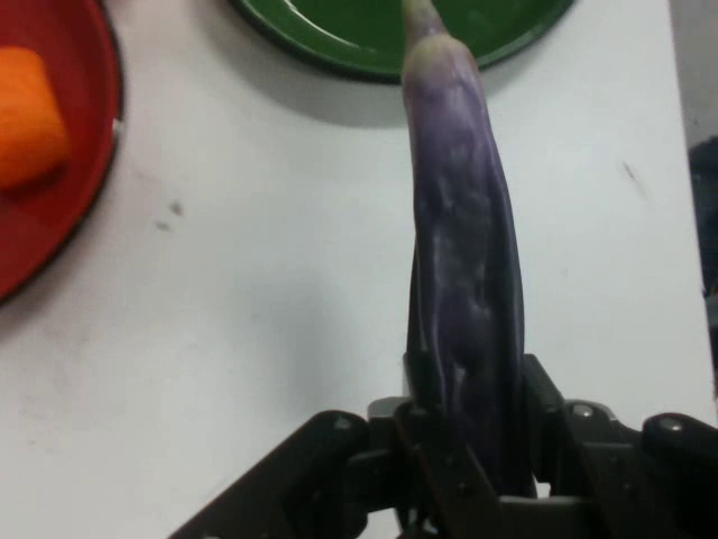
Input: How far away from the viewer does pixel (x=130, y=464) sit, in mm?
Output: 323mm
Input: Find the distance between pixel (x=146, y=429) and the camera. (in mm)
Output: 327mm
Input: How far does the camera sit from pixel (x=531, y=37), in mm?
Output: 365mm
Input: In this photo, does pixel (x=388, y=82) lie less than 200mm from the point the shot was taken from?
Output: no
Input: Roughly how far is pixel (x=146, y=429) from pixel (x=130, y=464) in the actual scene, in mm?
Output: 17mm
Input: Estimate depth: pixel (x=300, y=316). (in mm)
Output: 340mm
Input: Looking at this photo, what's the depth of pixel (x=153, y=89), in mm?
Output: 358mm
Input: Please compute the straight-line distance between pixel (x=300, y=316) and pixel (x=153, y=89). (in mm)
Output: 143mm
